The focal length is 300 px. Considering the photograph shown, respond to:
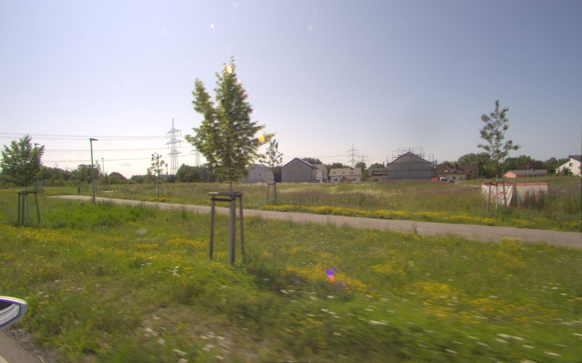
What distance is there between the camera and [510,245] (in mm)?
8984

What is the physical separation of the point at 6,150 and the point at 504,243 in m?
19.6

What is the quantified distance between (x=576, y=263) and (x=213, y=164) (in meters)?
9.25

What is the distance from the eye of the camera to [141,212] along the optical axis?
17.0 m

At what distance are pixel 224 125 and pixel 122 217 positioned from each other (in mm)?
12150

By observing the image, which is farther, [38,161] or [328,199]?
[328,199]

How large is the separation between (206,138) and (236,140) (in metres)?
0.77

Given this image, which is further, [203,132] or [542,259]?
[542,259]

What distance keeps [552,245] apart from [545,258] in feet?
2.23

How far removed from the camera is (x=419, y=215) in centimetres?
1548

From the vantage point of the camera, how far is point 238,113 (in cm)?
627

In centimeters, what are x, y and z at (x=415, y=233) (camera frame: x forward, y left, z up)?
(1073, -446, -164)

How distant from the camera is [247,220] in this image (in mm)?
13933

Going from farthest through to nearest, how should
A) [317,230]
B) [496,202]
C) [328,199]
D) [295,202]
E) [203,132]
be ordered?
[328,199], [295,202], [496,202], [317,230], [203,132]

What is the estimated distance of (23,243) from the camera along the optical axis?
7226 mm

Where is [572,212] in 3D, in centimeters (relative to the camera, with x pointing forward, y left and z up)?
(1603, -1515, -134)

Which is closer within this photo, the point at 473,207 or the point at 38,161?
the point at 38,161

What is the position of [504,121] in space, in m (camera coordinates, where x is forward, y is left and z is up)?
(15.01, -10.76, 3.19)

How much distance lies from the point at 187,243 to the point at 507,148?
15907 millimetres

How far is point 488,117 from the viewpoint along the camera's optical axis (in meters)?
15.0

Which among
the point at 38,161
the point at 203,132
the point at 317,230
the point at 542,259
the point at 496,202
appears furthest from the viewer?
the point at 496,202

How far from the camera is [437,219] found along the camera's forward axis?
15.0 metres

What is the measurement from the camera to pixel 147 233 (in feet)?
40.1
